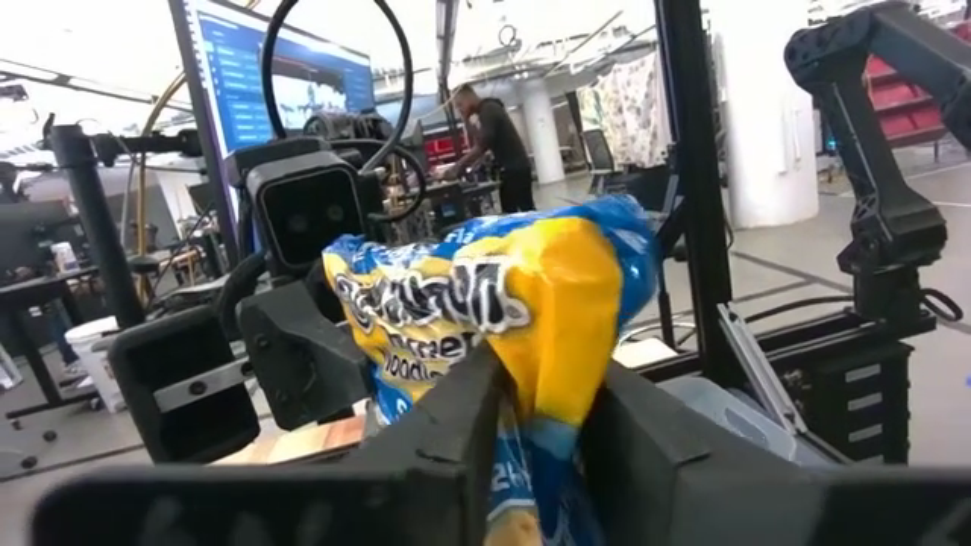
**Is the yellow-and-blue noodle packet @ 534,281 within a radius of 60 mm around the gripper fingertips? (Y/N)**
Y

